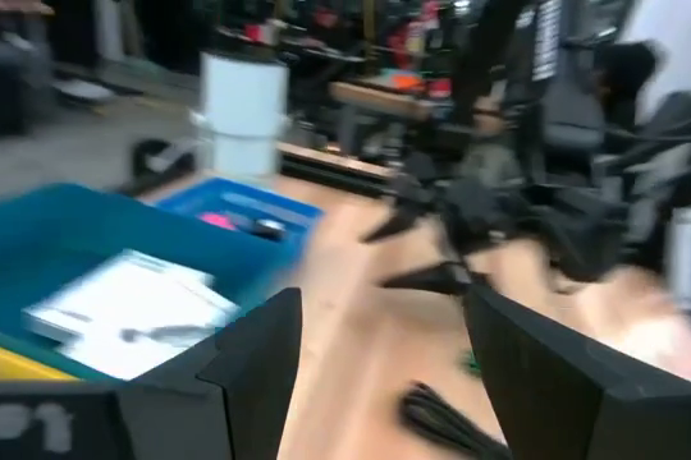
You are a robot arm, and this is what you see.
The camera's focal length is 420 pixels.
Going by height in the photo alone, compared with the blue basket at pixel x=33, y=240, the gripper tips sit lower.
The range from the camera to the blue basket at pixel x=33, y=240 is 15.7 in.
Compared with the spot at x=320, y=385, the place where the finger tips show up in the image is higher.
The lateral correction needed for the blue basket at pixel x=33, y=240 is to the left.
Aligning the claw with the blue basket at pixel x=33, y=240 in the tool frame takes 12.5 in to the left and 3.4 in down.
